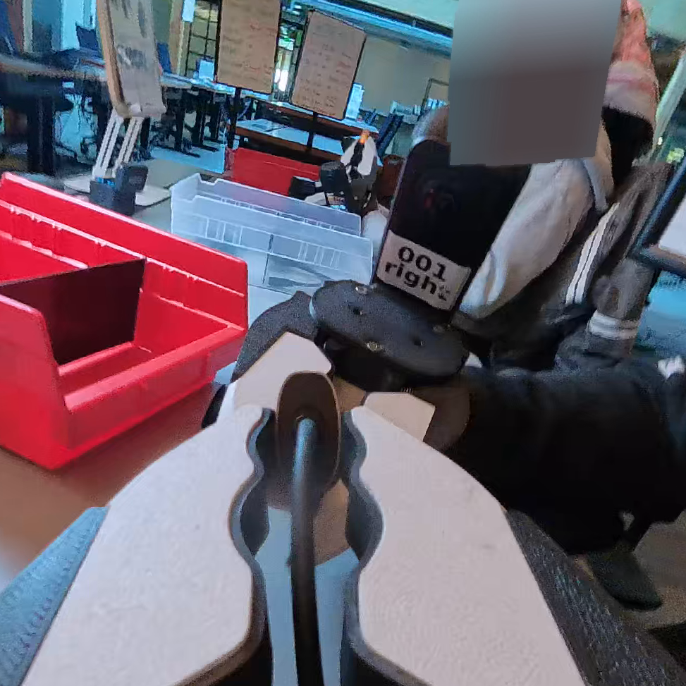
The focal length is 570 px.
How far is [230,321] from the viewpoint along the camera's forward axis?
47.8 centimetres

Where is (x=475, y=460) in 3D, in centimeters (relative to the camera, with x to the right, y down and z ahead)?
(9.0, 8.5, 38.5)

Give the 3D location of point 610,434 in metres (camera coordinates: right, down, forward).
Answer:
(0.185, 0.069, 0.402)

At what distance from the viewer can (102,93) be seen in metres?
4.403

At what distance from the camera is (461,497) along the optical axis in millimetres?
96

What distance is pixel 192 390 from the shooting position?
0.441 m

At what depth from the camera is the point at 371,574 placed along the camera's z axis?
78 millimetres

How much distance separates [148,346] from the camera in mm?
505

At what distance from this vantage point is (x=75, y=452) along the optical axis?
12.76 inches

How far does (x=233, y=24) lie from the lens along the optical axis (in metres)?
2.427

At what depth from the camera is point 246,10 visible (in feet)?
8.004

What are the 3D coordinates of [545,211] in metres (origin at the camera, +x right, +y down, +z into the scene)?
(0.325, -0.194, 1.012)
